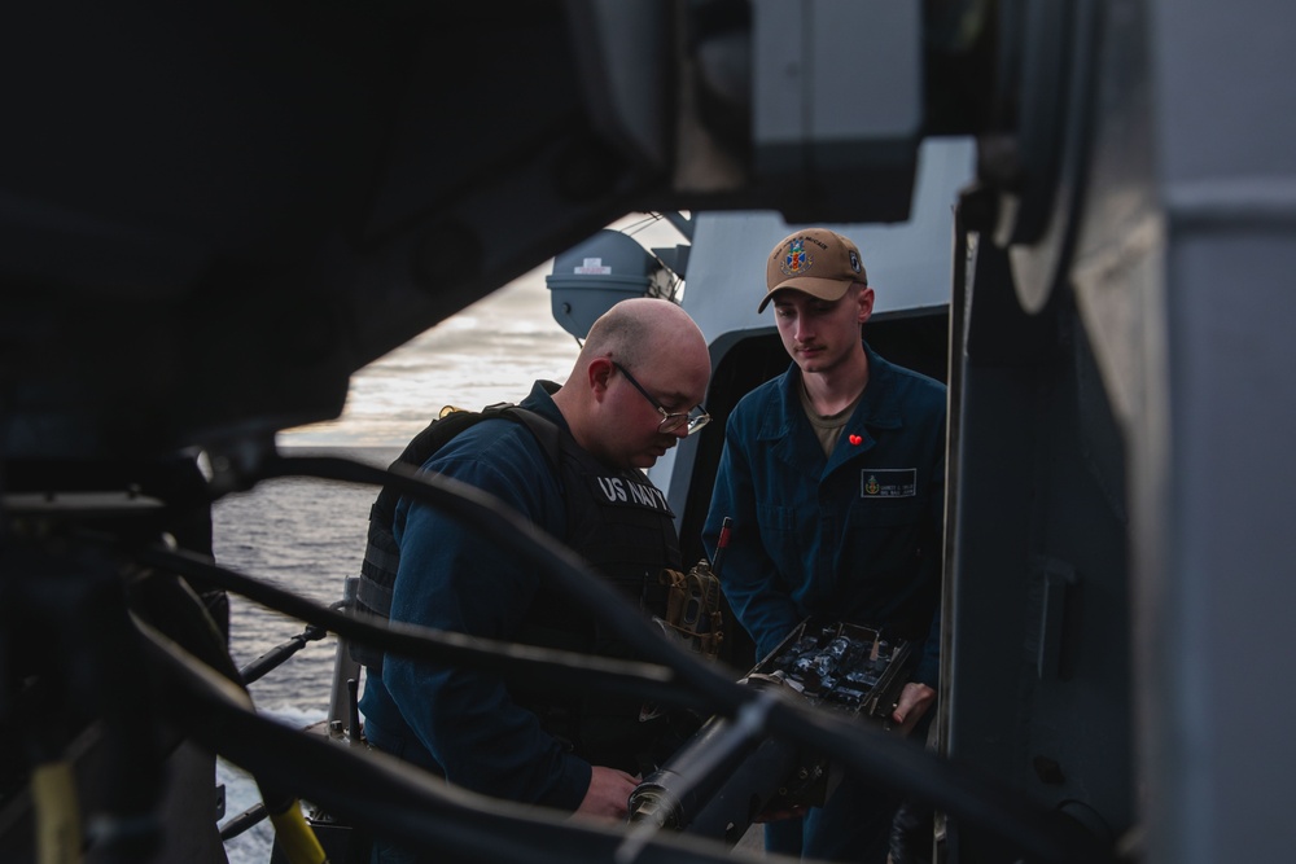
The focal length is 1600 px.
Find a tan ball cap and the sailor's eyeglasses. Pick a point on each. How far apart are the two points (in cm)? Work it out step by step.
Tan ball cap: at (813, 266), depth ≈ 308.8 cm
Sailor's eyeglasses: at (669, 416), depth ≈ 264.9 cm
Offset in the image plane ≈ 40.8 cm
Depth offset = 308.8 − 264.9 = 43.9 cm
Straight-line distance = √(offset in the image plane² + depth offset²) = √(40.8² + 43.9²) = 59.9 cm
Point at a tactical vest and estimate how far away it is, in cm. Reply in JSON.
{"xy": [556, 617], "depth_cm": 244.9}
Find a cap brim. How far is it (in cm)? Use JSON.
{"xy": [810, 289], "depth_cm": 306.4}
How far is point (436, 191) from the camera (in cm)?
158.8
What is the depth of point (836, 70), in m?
1.401
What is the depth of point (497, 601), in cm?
235.5
